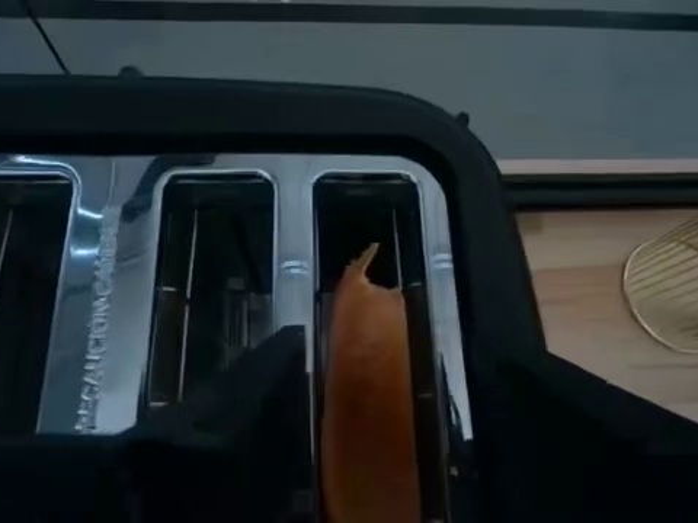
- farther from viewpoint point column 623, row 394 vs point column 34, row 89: point column 34, row 89
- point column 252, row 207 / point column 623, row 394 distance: 11.8 centimeters
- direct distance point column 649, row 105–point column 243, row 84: 168.5 centimeters
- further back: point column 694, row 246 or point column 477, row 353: point column 694, row 246
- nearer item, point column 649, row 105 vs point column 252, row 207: point column 252, row 207
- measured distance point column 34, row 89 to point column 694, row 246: 38.2 centimeters
